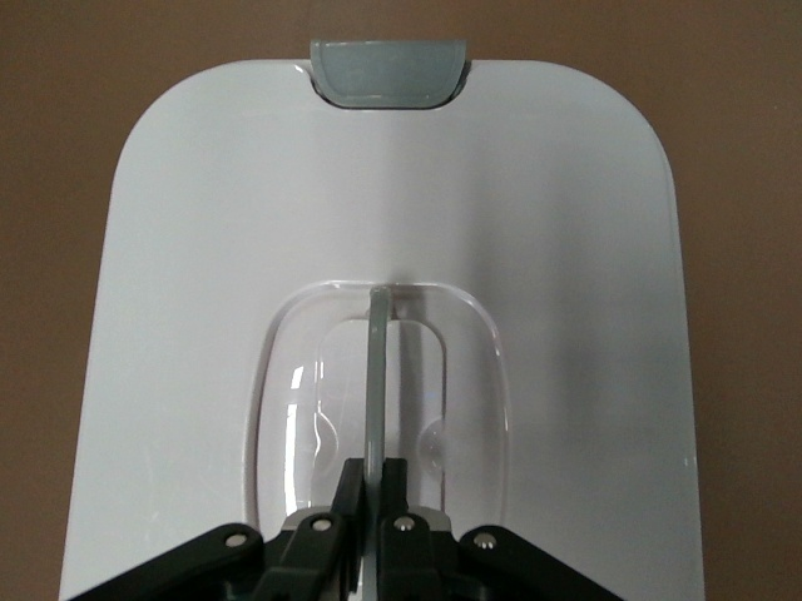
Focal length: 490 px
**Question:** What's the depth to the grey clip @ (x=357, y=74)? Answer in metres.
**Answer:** 0.203

